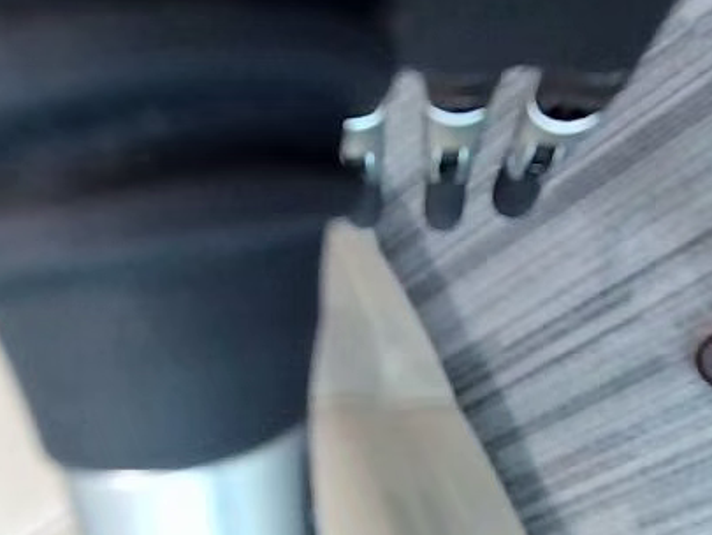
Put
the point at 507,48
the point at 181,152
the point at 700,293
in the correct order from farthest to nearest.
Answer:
1. the point at 700,293
2. the point at 507,48
3. the point at 181,152

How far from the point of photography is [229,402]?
0.194 feet

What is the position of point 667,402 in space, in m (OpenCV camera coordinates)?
(0.299, 0.129, 0.491)

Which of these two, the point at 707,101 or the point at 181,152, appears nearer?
the point at 181,152

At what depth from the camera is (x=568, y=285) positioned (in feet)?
1.834

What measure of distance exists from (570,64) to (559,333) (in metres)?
0.500

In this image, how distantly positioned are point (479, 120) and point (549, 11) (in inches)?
2.56

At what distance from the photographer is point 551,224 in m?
0.583

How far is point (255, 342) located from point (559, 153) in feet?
0.403

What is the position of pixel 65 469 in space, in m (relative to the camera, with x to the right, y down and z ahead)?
(-0.035, 0.024, 0.061)

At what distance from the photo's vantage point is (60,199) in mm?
52

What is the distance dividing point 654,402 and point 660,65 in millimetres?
341

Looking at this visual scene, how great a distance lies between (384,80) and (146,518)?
5.8cm

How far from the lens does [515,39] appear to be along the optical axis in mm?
88

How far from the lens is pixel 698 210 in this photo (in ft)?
1.703

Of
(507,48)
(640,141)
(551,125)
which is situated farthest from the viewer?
(640,141)

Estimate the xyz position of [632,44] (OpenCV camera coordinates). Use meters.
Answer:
(0.045, -0.036, 0.093)

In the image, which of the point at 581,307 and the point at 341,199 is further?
the point at 581,307

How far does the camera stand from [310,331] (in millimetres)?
65

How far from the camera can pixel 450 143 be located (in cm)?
15.7

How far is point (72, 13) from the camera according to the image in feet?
0.152

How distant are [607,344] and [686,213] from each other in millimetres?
144

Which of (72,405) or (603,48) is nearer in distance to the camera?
(72,405)
